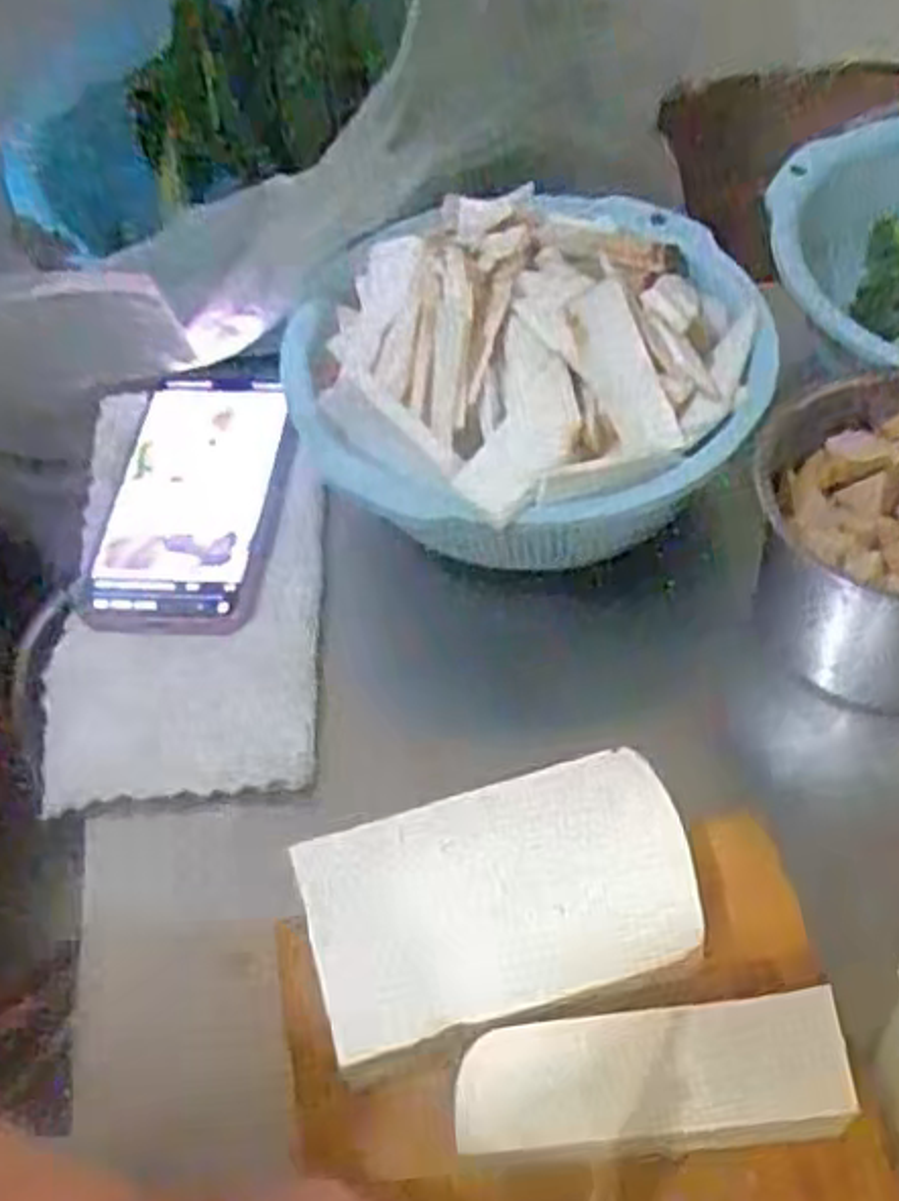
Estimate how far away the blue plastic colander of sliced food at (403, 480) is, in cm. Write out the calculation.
Edge pixels: (281, 385), (778, 385)
True size ≈ 23.0 cm
Size in the image = 778 - 281 = 497 px
Focal length ≈ 1200 px
Distance = focal length × true size / size in the image = 1200 × 23.0 / 497 = 55.5 cm
